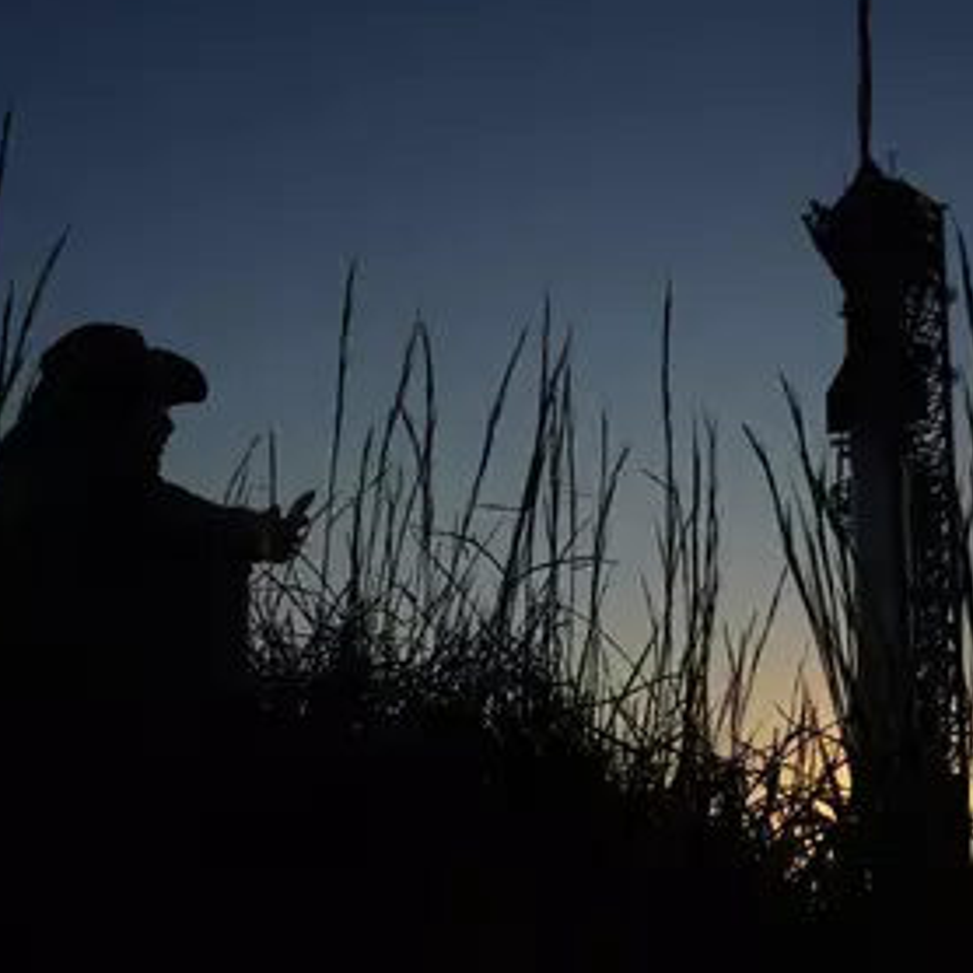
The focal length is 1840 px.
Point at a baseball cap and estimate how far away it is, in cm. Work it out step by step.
Pixel: (113, 372)
Edges: (40, 369), (208, 379)
Size in the image = sqrt((208 - 40)**2 + (379 - 369)**2) = 168 px
Real size ~ 28.2 cm
Distance = focal length * real size / size in the image = 1840 * 28.2 / 168 = 308.9 cm
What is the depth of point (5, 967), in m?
1.754
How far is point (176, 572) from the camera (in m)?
2.898
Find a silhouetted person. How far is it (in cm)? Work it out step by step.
Pixel: (103, 540)
Edges: (103, 327), (103, 694)
Size in the image = 694 - 327 = 367 px
Real size ~ 57.5 cm
Distance = focal length * real size / size in the image = 1840 * 57.5 / 367 = 288.3 cm
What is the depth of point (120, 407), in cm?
306.7
